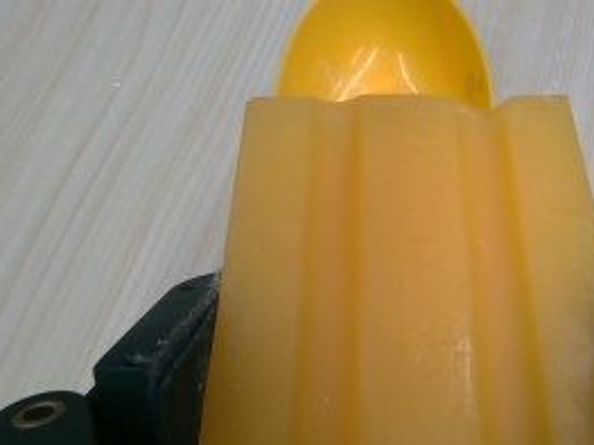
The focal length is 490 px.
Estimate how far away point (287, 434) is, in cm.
7.3
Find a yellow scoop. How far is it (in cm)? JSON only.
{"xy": [371, 46], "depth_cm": 22.9}
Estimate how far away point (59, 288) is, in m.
0.22
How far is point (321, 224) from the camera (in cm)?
8.6
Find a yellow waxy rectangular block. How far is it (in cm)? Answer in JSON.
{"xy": [421, 419], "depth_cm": 7.4}
